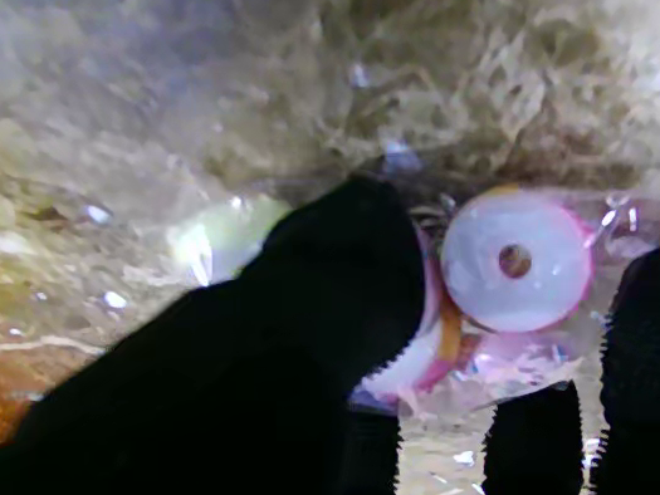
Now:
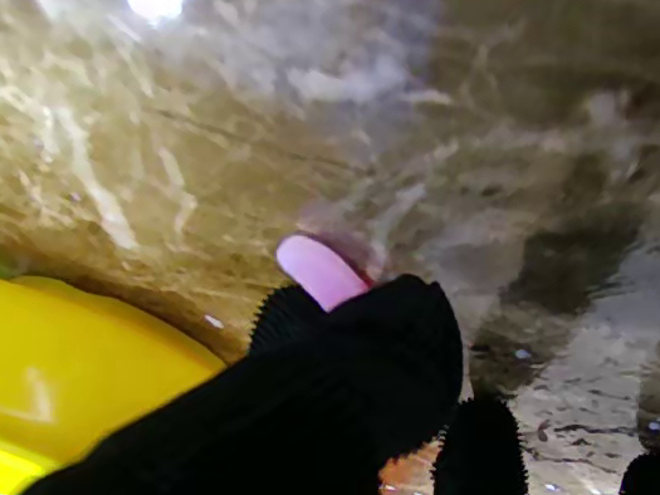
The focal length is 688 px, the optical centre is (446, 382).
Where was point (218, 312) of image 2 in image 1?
out of view
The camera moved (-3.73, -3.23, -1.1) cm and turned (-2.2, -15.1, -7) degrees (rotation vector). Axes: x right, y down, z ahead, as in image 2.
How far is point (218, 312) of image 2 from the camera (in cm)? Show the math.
Same point in image 1: out of view, so can't triangulate
Depth ≈ 16.2 cm
